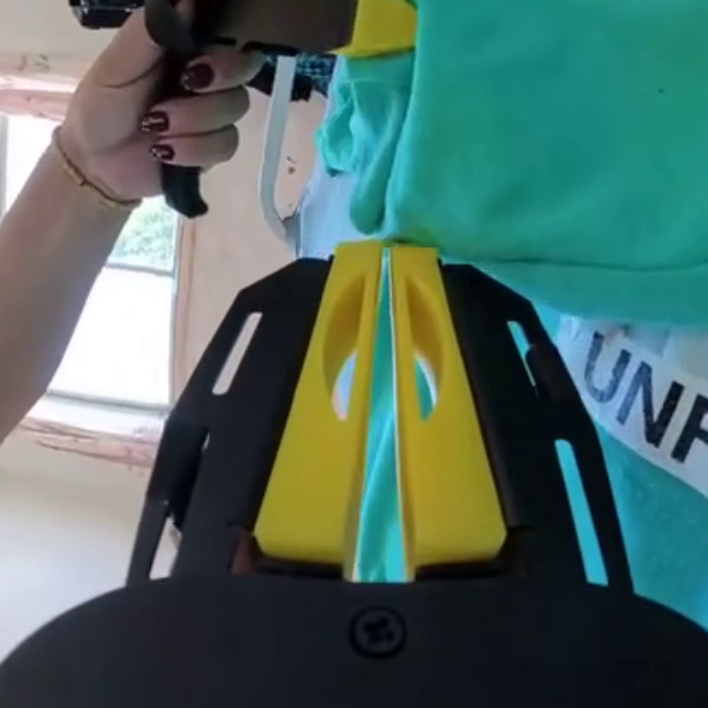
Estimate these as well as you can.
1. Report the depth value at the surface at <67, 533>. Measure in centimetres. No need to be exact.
343 cm
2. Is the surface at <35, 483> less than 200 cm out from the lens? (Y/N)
N
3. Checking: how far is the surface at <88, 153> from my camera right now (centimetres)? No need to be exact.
20 cm
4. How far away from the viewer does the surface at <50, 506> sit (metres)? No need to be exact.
3.53 m
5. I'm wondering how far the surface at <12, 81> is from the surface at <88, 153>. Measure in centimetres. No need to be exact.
334 cm
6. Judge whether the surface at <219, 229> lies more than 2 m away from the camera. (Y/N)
Y
